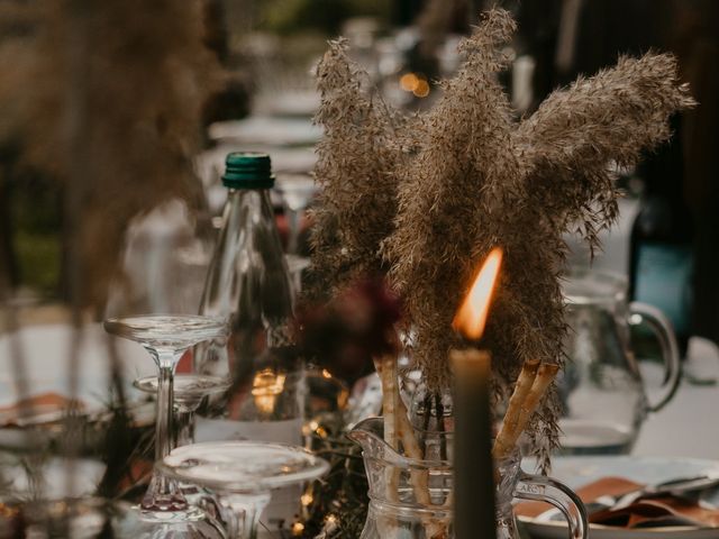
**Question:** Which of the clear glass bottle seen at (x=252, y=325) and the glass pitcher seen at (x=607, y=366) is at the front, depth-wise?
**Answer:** the clear glass bottle

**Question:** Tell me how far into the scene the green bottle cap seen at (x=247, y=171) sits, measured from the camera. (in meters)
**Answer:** 1.386 meters

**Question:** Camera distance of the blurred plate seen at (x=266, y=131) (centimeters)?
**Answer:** 391.7 centimeters

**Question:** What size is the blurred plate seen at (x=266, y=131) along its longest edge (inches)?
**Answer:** 9.2 inches

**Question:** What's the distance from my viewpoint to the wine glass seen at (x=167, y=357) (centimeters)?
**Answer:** 116.3 centimeters

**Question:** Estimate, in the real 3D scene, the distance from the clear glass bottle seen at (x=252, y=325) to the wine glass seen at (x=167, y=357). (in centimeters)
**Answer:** 28.2 centimeters

